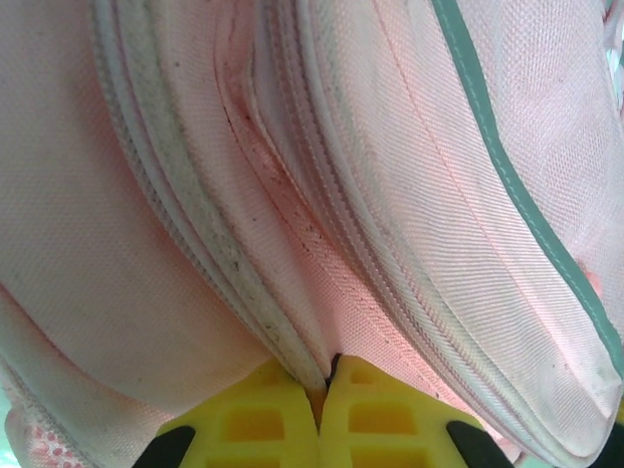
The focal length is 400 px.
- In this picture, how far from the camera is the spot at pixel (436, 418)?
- 6.4cm
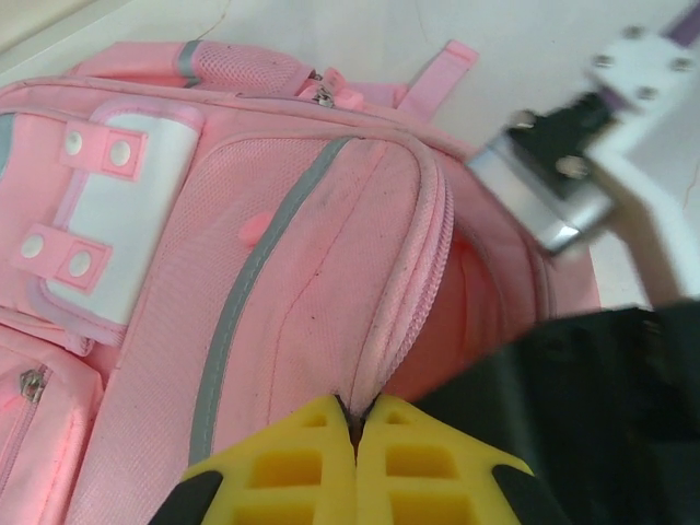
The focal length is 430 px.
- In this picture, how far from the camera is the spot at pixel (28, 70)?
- 36.5cm
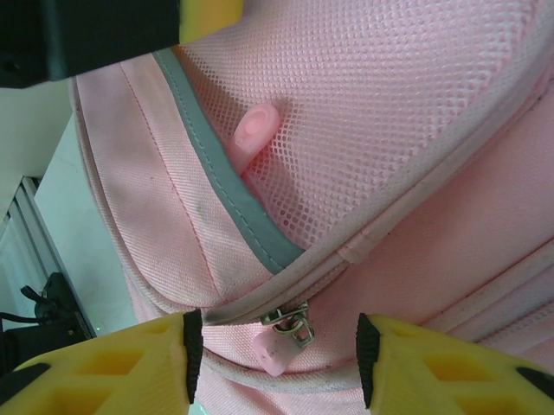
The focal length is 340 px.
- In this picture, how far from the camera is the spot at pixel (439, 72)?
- 8.9cm
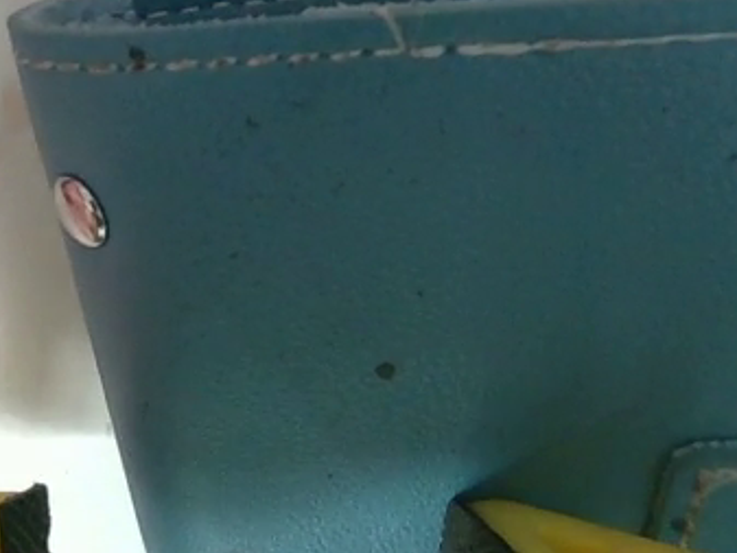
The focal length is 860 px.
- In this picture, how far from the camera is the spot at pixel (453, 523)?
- 9.2cm
